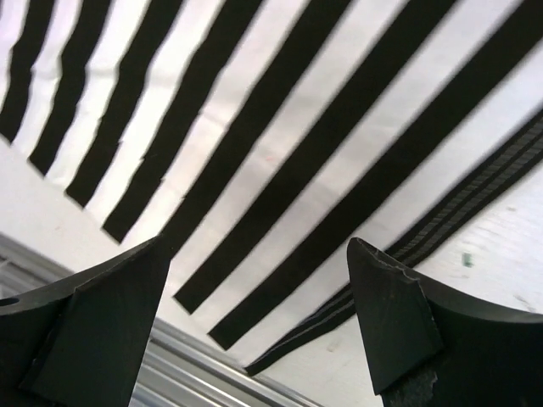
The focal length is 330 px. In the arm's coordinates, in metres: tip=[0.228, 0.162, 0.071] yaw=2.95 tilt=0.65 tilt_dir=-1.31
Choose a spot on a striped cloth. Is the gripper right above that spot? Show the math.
Striped cloth: at (257, 131)
Going straight down, the gripper lands at: (292, 208)
Gap right in the image: about -0.021 m
Gap up in the image: about 0.045 m
Image right, in the arm's axes = (cos(yaw), sin(yaw)) = (cos(2.95), sin(2.95)) = (-0.982, 0.190)
Image up, in the arm's axes = (-sin(yaw), cos(yaw)) = (-0.190, -0.982)
Move = gap right * image right + gap up * image up = -0.021 * (-0.982, 0.190) + 0.045 * (-0.190, -0.982) = (0.012, -0.048) m
Target = tip + move = (0.228, 0.162) + (0.012, -0.048) = (0.240, 0.114) m
Length of the move = sqrt(0.012^2 + (-0.048)^2) = 0.049 m
Lined up (within 0.02 m)? 0.049 >= 0.02, so no
